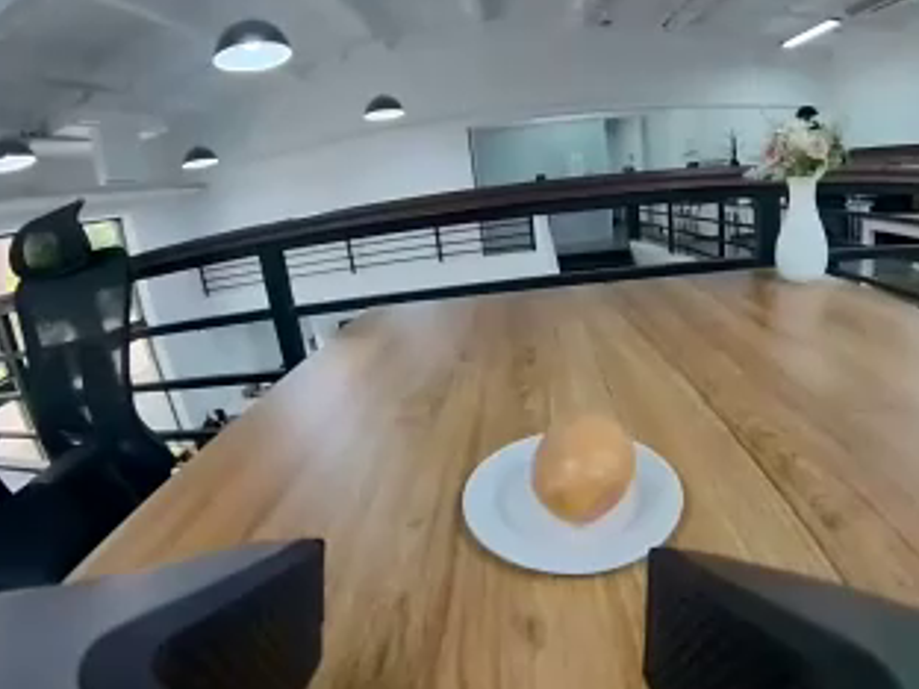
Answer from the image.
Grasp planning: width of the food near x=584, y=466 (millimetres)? 66 mm
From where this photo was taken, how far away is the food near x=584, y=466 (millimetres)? 266 mm
